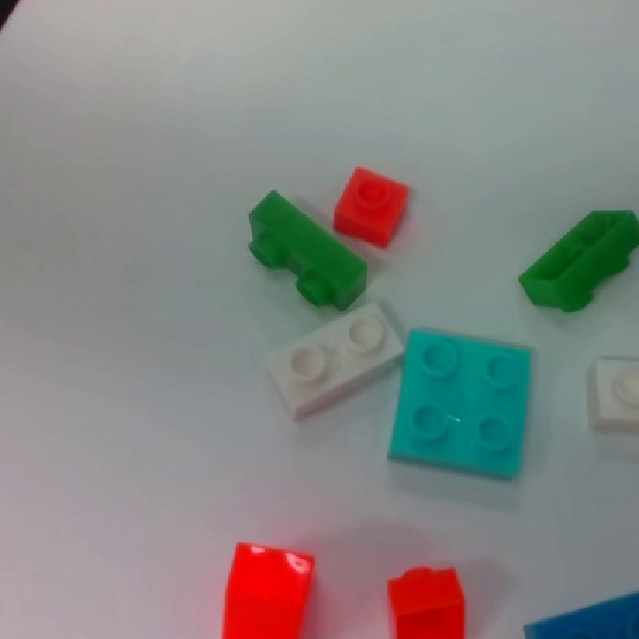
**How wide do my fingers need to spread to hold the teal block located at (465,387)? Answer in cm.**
3.1 centimeters.

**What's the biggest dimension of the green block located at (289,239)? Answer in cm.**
3.5 centimeters.

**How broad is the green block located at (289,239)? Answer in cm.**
1.4 centimeters.

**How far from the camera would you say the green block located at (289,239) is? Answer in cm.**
21.5 centimeters.

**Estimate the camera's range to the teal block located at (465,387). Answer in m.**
0.211 meters.

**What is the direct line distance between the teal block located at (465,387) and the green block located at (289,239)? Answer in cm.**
5.8 centimeters.

